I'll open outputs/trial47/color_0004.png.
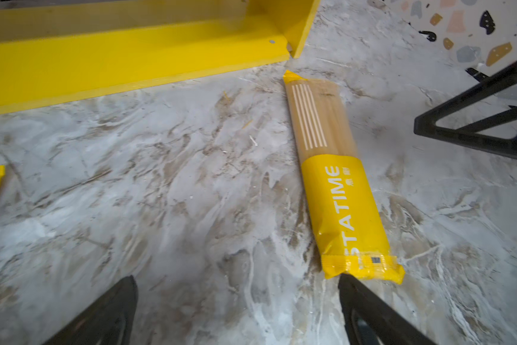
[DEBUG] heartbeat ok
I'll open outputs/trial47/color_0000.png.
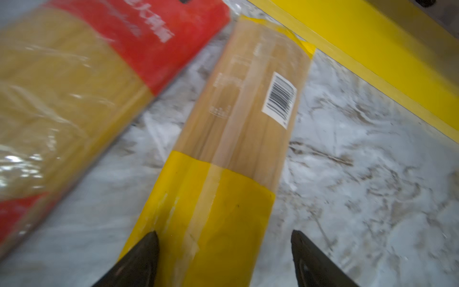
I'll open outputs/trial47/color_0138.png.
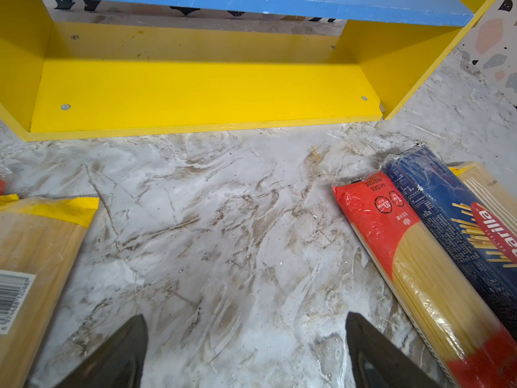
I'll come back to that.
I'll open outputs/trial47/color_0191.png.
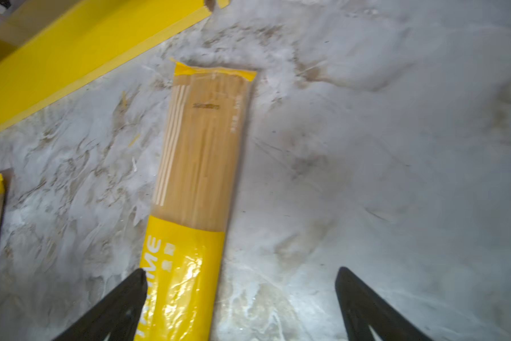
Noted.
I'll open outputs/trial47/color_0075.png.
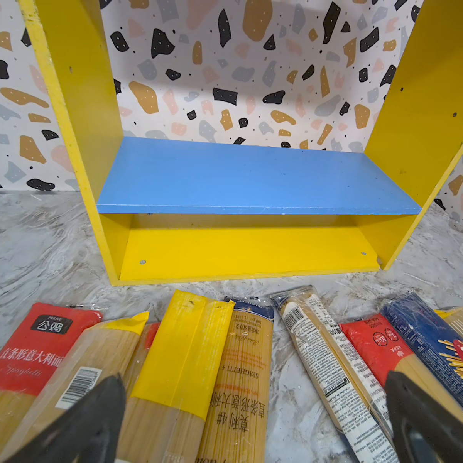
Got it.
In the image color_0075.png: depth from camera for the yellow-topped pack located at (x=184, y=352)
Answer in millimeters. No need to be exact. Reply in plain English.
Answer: Around 300 mm.
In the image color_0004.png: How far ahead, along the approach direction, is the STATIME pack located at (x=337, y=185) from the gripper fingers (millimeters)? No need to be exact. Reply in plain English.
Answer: 132 mm from the fingertips.
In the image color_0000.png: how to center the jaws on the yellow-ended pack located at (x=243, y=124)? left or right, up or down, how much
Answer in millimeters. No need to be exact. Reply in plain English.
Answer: Translate 14 mm right and 53 mm up.
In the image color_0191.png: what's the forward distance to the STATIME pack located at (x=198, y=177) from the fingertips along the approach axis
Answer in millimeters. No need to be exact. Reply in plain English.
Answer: 87 mm more.
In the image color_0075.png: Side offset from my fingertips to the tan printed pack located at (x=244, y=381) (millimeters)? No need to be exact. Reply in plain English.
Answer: About 12 mm left, I think.
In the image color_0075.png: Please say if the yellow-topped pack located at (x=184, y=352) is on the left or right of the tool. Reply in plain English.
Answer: Going by the photo, left.
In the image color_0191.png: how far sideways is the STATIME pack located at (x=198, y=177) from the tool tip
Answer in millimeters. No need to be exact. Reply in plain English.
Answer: Roughly 37 mm left for the STATIME pack located at (x=198, y=177).
